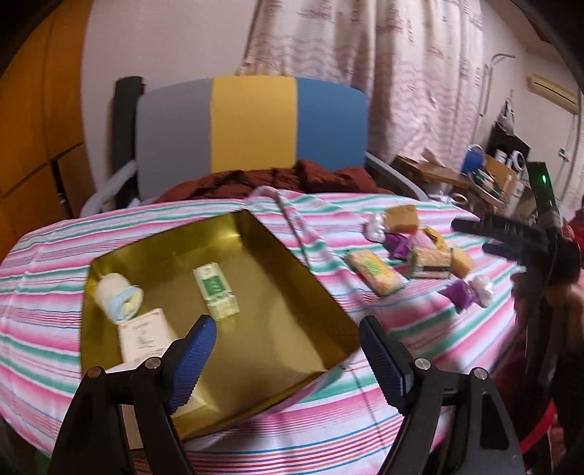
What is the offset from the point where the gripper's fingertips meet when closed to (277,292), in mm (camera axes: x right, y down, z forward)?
(-12, 15, 168)

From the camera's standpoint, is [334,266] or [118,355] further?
[334,266]

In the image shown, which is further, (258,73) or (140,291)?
(258,73)

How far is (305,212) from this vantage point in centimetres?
47.6

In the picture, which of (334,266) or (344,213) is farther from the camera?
(344,213)

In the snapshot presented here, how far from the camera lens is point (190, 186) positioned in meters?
0.664

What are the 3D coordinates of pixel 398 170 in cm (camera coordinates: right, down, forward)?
(59.3, -44.9, 102.6)

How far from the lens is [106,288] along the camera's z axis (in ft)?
0.733

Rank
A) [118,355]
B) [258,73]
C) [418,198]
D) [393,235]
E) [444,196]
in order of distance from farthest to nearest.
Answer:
[444,196]
[258,73]
[418,198]
[393,235]
[118,355]

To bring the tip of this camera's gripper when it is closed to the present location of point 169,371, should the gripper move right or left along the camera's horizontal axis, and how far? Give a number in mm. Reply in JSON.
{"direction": "left", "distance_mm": 43}

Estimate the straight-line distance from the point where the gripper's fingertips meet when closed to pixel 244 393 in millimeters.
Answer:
128

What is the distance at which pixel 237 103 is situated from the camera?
0.798m

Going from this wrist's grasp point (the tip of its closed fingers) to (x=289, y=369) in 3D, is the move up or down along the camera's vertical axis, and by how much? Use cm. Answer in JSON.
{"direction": "down", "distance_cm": 8.6}

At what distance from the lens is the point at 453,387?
0.181ft

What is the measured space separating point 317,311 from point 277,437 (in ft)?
0.491

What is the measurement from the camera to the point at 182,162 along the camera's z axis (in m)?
0.870

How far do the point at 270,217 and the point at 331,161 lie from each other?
715 mm

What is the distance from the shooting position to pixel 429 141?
1.038m

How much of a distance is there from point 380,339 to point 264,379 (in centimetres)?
16.3

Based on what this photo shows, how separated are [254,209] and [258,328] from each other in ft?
0.942

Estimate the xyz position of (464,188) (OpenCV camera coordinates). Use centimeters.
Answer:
(110.6, -41.7, 102.6)

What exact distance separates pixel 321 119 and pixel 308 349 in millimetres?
1001

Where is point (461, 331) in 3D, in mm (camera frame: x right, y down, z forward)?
(274, 119, 258)

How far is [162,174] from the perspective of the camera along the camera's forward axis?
87.5 cm

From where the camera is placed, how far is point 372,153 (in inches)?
42.75

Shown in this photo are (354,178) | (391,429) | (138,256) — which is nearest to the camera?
(391,429)

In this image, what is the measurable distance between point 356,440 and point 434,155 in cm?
150.0
